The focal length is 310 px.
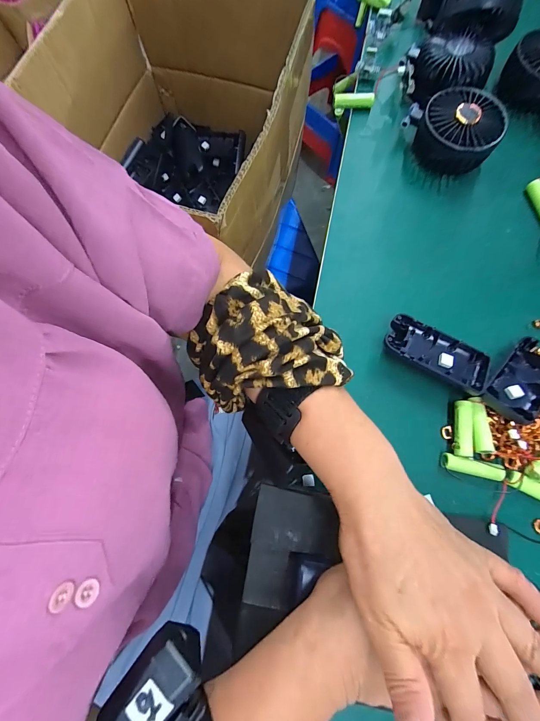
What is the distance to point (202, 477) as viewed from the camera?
15.88 inches

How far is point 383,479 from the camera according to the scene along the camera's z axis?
0.187 meters

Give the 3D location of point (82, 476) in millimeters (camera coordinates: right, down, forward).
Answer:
(-95, 58, 156)

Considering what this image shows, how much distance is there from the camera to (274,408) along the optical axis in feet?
0.706

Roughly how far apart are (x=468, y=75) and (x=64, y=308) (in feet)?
1.600

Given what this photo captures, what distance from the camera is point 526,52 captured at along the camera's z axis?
36.1 centimetres

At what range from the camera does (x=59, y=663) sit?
0.147 meters

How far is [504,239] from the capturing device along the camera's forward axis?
34.2 centimetres

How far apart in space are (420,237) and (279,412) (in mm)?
264

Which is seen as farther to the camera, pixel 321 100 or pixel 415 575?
pixel 321 100

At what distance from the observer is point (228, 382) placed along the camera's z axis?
21.9 centimetres

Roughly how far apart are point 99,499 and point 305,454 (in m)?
0.124

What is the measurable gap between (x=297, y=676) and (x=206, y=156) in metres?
0.672

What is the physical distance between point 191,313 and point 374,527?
0.605 feet

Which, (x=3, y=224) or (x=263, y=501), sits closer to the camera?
(x=3, y=224)

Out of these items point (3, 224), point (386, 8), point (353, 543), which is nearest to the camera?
point (3, 224)

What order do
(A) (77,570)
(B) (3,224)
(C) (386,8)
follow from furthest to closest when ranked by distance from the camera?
(C) (386,8) → (A) (77,570) → (B) (3,224)

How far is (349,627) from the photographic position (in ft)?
0.608

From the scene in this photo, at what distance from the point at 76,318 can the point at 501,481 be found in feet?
1.154

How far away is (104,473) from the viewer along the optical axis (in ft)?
0.546

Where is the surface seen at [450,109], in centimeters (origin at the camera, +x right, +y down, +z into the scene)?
(20.0, -27.7, 34.1)

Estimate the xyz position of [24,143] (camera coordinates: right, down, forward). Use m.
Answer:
(-0.094, -0.082, 0.117)

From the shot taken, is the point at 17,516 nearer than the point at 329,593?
Yes
